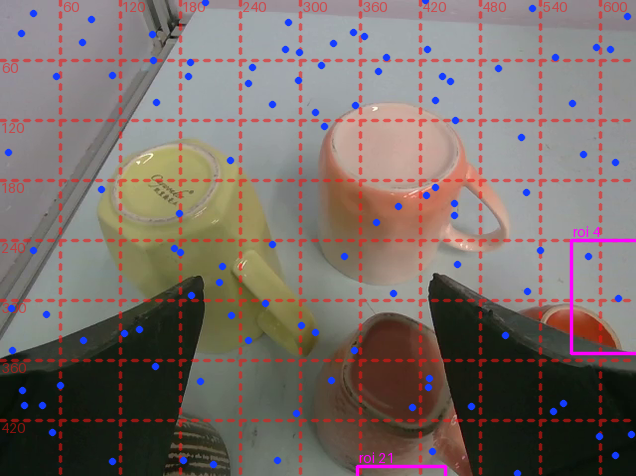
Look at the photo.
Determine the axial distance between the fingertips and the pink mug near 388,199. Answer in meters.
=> Roughly 0.060 m
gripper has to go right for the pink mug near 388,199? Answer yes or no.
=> Yes
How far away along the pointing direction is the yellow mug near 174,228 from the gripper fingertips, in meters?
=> Roughly 0.022 m
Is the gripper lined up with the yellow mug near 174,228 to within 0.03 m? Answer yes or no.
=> No
